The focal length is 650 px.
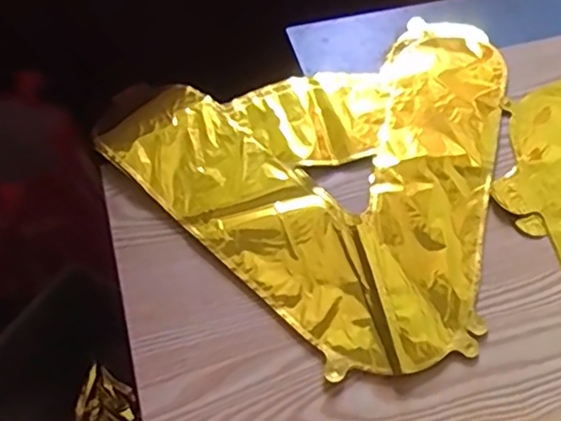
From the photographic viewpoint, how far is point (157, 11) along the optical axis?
116.6 cm

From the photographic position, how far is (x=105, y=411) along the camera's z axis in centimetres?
113.5

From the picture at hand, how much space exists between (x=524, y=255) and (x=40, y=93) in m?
0.90

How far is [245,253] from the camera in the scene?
1.752ft

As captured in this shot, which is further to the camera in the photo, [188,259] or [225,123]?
[225,123]

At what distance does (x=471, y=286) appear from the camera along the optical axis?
0.52 metres

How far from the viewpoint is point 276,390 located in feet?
1.57

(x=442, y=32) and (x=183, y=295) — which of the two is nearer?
(x=183, y=295)

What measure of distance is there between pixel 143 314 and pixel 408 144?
0.903 feet

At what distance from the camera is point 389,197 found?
22.20 inches

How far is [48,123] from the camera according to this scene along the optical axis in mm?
1077

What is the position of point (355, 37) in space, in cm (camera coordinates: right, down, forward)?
(8.2, -18.9, 70.1)

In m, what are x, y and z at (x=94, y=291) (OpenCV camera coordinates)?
(-0.288, 0.125, 1.046)

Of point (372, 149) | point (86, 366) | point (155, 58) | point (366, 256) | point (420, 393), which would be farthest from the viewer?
point (155, 58)

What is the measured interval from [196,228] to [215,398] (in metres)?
0.14

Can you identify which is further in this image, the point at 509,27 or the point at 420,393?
the point at 509,27

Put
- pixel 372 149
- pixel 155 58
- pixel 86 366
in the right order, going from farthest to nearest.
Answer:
pixel 155 58
pixel 86 366
pixel 372 149

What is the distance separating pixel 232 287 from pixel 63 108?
675 millimetres

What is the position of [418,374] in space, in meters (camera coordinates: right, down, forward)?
(0.103, 0.123, 0.482)

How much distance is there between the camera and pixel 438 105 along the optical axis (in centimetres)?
61.9

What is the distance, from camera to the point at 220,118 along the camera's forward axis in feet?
1.99

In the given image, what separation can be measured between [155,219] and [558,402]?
1.146 feet

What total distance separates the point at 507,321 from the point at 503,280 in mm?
36
